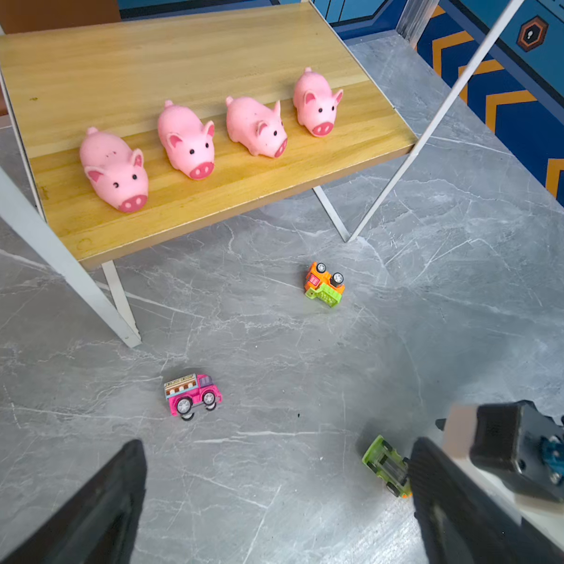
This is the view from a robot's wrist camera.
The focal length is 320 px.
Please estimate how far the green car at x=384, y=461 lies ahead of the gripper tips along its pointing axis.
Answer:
Around 13.3cm
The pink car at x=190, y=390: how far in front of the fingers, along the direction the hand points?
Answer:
Around 15.7cm
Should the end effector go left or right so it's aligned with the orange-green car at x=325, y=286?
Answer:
Right
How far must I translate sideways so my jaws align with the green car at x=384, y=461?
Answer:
Right: 10.1cm
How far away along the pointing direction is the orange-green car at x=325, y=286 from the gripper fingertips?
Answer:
Around 25.7cm
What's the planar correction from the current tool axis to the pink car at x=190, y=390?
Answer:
Left: 8.1cm, down: 13.2cm
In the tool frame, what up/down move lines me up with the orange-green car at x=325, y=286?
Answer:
Down: 8.5cm
